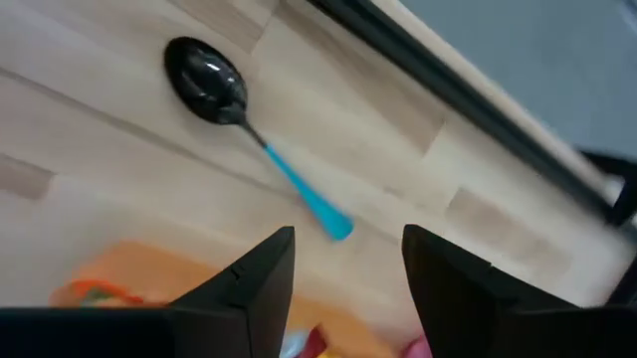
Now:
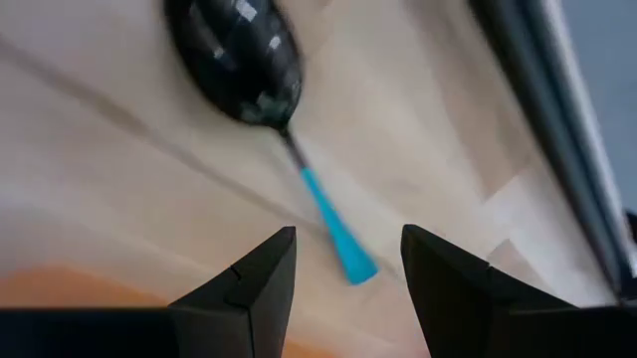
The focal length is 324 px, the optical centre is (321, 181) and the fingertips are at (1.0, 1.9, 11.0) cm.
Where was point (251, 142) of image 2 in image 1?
[227, 137]
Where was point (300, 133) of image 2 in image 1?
[256, 124]
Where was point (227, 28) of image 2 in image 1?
[201, 76]
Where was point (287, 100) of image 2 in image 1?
[239, 104]
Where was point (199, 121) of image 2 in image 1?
[193, 129]
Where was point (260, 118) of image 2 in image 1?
[229, 121]
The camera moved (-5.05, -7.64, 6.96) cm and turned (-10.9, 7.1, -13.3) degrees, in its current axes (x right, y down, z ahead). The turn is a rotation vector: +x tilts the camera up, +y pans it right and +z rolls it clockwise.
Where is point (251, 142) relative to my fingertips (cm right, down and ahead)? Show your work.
Match in image 1: (227, 137)
Lens distortion: small
With the camera's turn undone = (227, 137) rotated by (10.9, -7.1, 13.3) degrees = (197, 41)
Disparity in y = 41 − 142 = -101 px
Pixels from centre = 41 − 181 = -140 px
Depth = (focal length × move down − pixels from centre × move ahead) / disparity = (324 × (-7.64) − (-140) × 6.96) / (-101) = (-2475.36 − (-974.4)) / (-101) = -1500.96 / (-101) = 14.9 cm
Right of the camera = (x − centre x) × depth / focal length = (251 − 321) × 14.9 / 324 = -3.2 cm
Down from the camera = (y − centre y) × depth / focal length = (142 − 181) × 14.9 / 324 = -1.8 cm
Offset = (right, down, depth) − fingertips = (-3.2, -1.8, 14.9) − (1.0, 1.9, 11.0) = (-4.2, -3.7, 3.9) cm
Would closing now pinch that exact spot? no
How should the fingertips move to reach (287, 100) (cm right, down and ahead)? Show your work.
Match in image 1: (239, 104)
Lens distortion: small
With the camera's turn undone = (239, 104) rotated by (10.9, -7.1, 13.3) degrees = (217, 7)
Disparity in y = 7 − 100 = -93 px
Pixels from centre = 7 − 181 = -174 px
Depth = (focal length × move down − pixels from centre × move ahead) / disparity = (324 × (-7.64) − (-174) × 6.96) / (-93) = (-2475.36 − (-1211.04)) / (-93) = -1264.32 / (-93) = 13.6 cm
Right of the camera = (x − centre x) × depth / focal length = (287 − 321) × 13.6 / 324 = -1.4 cm
Down from the camera = (y − centre y) × depth / focal length = (100 − 181) × 13.6 / 324 = -3.4 cm
Offset = (right, down, depth) − fingertips = (-1.4, -3.4, 13.6) − (1.0, 1.9, 11.0) = (-2.4, -5.3, 2.6) cm
Would closing now pinch that exact spot? no
